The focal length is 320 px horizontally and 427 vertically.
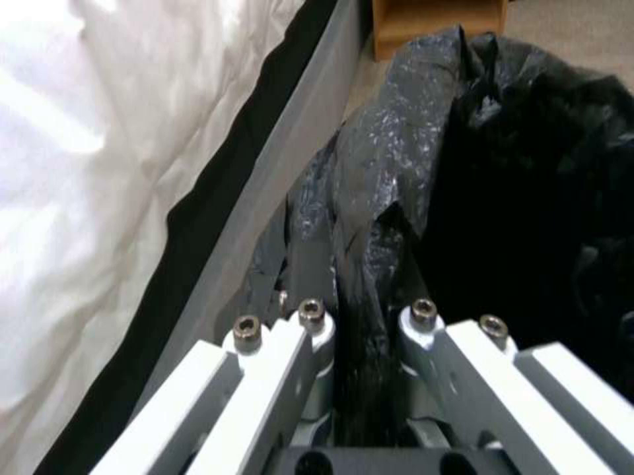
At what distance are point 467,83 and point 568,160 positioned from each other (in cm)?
6.6

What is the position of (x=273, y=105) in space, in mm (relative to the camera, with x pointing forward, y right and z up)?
(659, -86, 202)

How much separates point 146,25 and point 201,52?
75mm

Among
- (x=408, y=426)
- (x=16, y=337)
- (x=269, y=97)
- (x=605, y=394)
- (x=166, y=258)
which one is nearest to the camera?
(x=605, y=394)

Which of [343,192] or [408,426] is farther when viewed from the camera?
[343,192]

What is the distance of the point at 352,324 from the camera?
0.334 feet

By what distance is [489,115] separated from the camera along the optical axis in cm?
15.6

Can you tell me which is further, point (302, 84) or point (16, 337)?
point (302, 84)

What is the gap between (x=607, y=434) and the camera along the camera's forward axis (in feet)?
0.203

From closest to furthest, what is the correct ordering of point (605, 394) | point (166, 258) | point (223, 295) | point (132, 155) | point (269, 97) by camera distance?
point (605, 394), point (132, 155), point (166, 258), point (223, 295), point (269, 97)

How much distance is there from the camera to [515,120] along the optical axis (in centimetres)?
16.0

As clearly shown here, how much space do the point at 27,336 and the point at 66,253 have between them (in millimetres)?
50

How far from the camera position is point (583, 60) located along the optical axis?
0.896m

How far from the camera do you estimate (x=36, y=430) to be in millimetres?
249

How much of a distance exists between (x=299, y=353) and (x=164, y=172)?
0.318m

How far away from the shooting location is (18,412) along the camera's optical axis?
230 mm

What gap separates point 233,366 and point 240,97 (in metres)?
0.429

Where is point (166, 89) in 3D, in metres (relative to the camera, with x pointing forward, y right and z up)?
(0.331, -0.153, 0.114)

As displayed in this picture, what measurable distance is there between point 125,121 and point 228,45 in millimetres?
176

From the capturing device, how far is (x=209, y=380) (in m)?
0.076

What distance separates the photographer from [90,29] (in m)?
0.252

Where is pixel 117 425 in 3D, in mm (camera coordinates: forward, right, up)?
(371, -230, -165)
